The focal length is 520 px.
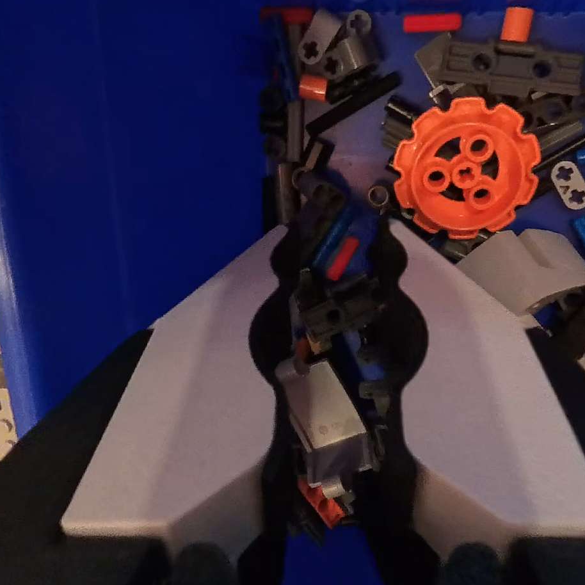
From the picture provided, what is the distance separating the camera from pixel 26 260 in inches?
3.22

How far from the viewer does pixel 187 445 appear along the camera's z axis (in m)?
0.075

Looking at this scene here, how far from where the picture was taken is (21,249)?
8.0cm

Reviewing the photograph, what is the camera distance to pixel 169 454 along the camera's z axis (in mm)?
74

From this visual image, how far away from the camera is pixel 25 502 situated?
0.229ft

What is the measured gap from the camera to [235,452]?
2.88 inches

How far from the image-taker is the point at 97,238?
0.311 ft

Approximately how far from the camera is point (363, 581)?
0.592 ft

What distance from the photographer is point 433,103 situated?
0.140 m

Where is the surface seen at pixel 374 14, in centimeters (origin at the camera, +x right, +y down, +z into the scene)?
(2.3, -7.7, 13.9)

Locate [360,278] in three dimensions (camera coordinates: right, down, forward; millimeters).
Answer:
(22, -5, 158)
